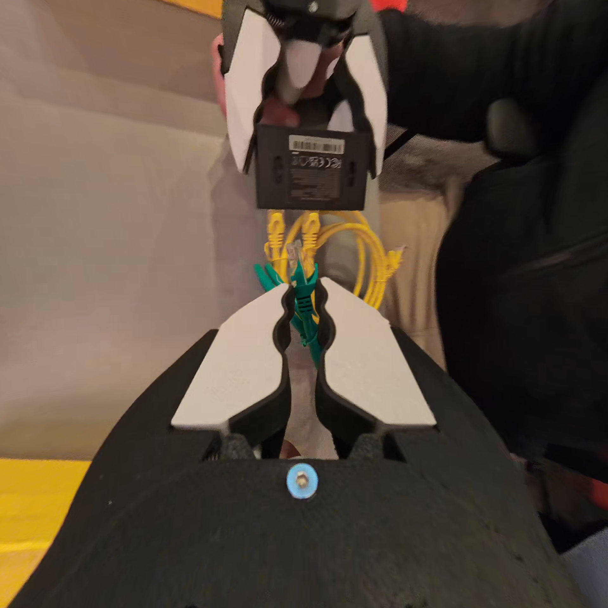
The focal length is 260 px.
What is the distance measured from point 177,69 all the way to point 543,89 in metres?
0.409

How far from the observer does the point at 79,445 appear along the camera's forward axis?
21.8 cm

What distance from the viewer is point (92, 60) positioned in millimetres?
234

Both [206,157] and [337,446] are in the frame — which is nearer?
[206,157]

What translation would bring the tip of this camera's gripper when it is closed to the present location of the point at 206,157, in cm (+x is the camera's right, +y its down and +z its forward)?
(-10.0, -14.0, 11.9)

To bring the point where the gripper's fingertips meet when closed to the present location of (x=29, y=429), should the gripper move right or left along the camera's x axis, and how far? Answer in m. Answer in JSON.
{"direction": "left", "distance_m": 0.224}

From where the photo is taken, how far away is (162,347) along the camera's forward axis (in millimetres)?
241

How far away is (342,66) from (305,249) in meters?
0.130

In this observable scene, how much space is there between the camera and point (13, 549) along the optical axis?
12.4cm

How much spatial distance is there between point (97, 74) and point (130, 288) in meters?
0.199

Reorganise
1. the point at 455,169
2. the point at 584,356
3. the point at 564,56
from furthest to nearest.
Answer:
the point at 455,169 > the point at 564,56 > the point at 584,356

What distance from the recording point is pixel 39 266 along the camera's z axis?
0.215 m

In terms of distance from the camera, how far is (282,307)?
0.105 m

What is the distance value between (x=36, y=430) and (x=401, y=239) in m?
0.437

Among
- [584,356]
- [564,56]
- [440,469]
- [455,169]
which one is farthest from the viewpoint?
[455,169]

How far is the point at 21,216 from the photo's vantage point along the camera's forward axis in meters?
0.213

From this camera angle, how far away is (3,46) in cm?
21.4

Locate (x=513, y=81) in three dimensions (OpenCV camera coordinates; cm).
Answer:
(25.4, -26.9, 30.9)

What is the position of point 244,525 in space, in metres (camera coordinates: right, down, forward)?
(-0.010, 0.038, 0.043)

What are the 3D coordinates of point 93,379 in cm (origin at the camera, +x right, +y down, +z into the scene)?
(-18.4, 6.6, 22.3)

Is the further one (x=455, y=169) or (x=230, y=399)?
(x=455, y=169)

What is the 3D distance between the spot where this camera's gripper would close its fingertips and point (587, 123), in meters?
0.329

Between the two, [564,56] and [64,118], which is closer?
[64,118]

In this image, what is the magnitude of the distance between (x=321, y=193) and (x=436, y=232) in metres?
0.251

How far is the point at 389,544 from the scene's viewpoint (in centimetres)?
4.1

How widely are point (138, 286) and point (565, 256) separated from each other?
0.391 m

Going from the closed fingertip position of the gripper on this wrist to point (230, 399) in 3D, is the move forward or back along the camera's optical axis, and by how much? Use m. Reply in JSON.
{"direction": "back", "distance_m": 0.074}
